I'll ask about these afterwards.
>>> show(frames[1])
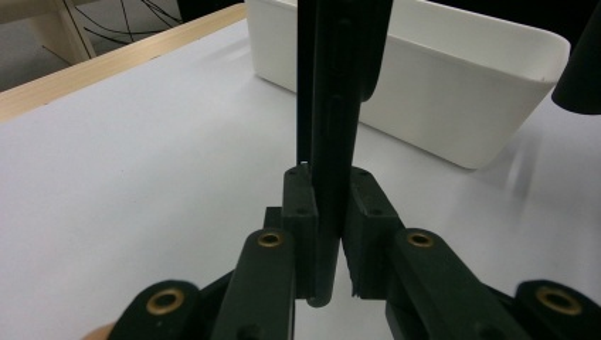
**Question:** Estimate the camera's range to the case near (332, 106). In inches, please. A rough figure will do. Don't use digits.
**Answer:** Three inches

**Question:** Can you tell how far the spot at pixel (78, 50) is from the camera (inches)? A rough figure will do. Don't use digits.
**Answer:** Fifty-six inches

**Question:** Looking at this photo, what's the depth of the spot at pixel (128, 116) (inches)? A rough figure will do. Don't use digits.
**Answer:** Twelve inches

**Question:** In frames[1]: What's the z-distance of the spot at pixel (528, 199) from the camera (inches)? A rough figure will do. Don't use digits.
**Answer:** Ten inches

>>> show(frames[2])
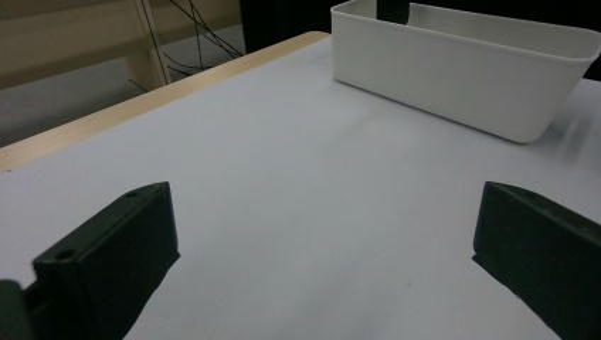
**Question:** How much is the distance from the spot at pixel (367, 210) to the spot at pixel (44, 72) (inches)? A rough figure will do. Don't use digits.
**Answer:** Sixty-three inches

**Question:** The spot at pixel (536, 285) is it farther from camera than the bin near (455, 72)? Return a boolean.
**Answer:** False

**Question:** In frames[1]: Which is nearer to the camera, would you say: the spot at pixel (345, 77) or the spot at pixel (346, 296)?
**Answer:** The spot at pixel (345, 77)

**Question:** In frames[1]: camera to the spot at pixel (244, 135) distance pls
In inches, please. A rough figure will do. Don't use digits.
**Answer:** Twelve inches

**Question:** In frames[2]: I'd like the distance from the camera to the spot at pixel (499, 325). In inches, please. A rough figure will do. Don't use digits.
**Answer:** Seven inches

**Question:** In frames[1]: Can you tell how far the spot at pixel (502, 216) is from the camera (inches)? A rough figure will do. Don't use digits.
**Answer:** Ten inches

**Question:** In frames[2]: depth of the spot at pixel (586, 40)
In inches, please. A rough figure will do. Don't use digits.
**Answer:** Twelve inches

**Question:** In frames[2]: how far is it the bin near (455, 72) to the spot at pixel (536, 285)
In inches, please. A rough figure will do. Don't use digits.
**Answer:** Twelve inches

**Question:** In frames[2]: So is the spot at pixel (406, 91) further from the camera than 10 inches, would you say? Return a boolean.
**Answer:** True

